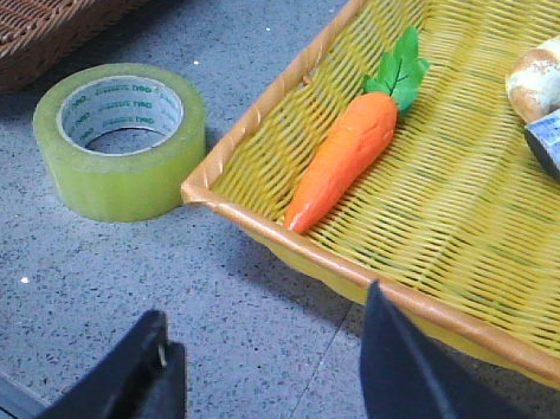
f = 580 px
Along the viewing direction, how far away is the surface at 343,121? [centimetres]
About 40.0 centimetres.

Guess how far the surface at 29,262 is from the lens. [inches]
About 14.1 inches.

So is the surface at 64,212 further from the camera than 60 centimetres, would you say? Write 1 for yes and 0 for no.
0

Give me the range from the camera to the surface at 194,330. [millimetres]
About 337 millimetres.

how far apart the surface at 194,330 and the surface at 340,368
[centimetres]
About 8.5 centimetres.

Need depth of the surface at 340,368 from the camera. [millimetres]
About 330 millimetres.

